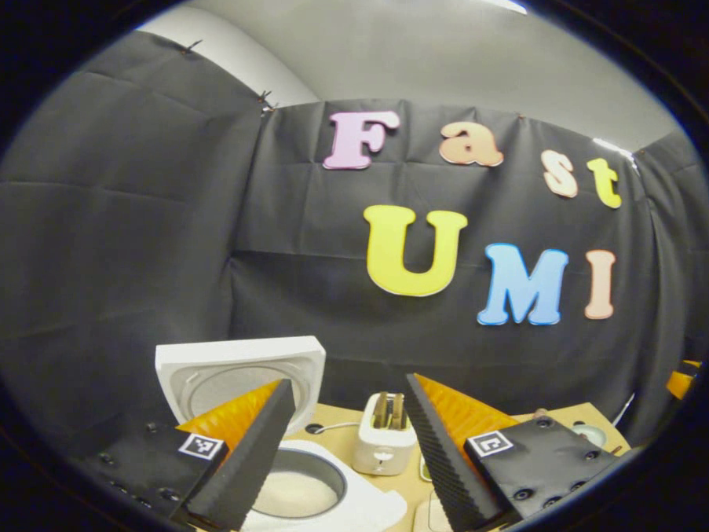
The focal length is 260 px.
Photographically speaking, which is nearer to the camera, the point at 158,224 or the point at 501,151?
the point at 158,224

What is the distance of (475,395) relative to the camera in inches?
30.29

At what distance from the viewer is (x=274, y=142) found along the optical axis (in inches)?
37.43

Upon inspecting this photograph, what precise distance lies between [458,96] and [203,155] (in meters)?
2.53

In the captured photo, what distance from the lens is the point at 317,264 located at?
871 mm

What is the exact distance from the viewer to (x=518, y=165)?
759 mm

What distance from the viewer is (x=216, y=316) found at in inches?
32.91

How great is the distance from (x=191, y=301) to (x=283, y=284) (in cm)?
34.9

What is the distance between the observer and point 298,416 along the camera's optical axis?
369 millimetres

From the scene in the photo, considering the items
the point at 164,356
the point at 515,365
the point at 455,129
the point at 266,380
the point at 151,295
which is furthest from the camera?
the point at 455,129

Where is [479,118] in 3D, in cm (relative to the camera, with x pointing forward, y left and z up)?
(80.3, -54.5, 72.2)

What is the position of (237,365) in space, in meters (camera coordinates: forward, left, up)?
(0.274, 0.150, -0.145)

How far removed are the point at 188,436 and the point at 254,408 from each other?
44mm

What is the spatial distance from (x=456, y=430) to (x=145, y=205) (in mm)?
882

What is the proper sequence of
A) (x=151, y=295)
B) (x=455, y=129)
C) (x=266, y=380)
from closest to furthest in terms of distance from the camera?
(x=266, y=380), (x=151, y=295), (x=455, y=129)

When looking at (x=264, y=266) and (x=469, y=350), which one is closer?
(x=469, y=350)

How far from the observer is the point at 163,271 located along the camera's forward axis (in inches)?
24.99

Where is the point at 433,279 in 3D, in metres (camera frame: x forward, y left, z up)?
(0.811, -0.267, -0.050)

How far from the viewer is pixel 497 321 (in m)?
0.77

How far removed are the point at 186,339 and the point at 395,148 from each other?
112.0 cm

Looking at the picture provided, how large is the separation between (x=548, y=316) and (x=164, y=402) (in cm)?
144.1

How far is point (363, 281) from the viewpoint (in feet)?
2.78

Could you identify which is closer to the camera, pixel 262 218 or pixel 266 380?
pixel 266 380
